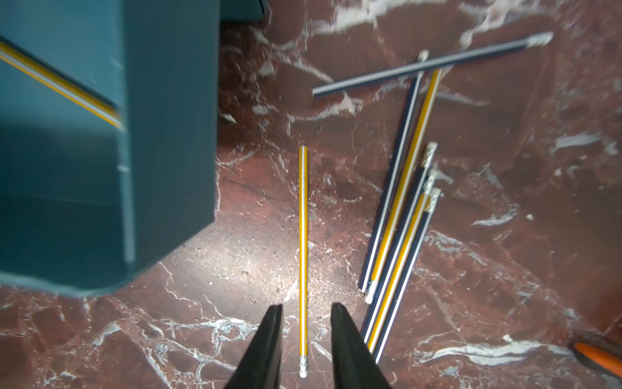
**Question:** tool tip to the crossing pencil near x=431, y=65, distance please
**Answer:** 193mm.

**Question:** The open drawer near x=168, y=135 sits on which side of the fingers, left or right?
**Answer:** Left.

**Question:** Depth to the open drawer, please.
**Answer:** 75mm.

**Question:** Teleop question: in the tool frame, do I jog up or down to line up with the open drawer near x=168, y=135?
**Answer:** Up.

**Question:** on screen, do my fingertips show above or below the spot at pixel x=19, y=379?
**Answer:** Above.

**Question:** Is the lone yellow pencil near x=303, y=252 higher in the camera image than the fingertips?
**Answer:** Yes.

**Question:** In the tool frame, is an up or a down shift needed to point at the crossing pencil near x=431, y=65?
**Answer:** Up.

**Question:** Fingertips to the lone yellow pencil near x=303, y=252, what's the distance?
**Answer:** 95mm.

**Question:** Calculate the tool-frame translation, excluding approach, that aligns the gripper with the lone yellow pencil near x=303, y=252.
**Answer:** Left 3mm, down 41mm.

